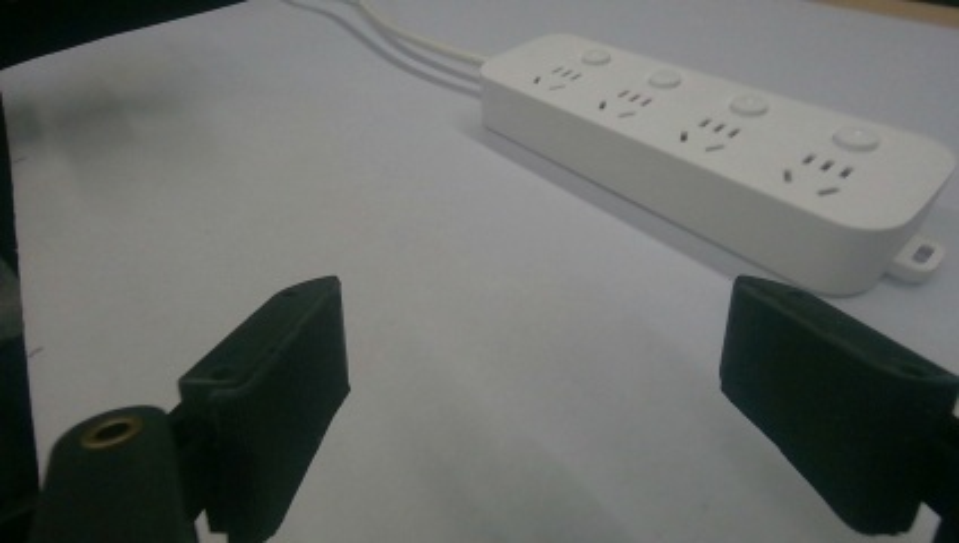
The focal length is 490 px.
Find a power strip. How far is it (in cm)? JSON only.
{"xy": [801, 184], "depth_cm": 16.8}
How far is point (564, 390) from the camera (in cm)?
15.8
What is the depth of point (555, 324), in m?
0.18
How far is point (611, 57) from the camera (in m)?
0.25
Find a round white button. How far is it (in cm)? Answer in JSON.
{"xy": [853, 139], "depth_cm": 18.0}
